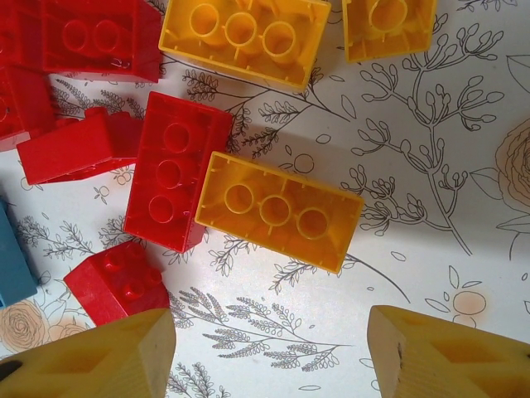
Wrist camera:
<question>Should a rope on the red bricks be pulled leftwards to centre it in the frame?
A) no
B) yes</question>
<answer>A</answer>
<question>If a marble started at the red bricks and rolled straight toward the left edge of the photo, would it cross the photo's centre line?
A) yes
B) no</question>
<answer>B</answer>
<question>If I add a logo on one half, which half makes it overlap the blue brick @ 12,266, left or right?
A) left
B) right</question>
<answer>A</answer>
<question>If you covered the right half of this photo with your hand, would most of the blue brick @ 12,266 still be visible?
A) yes
B) no</question>
<answer>A</answer>
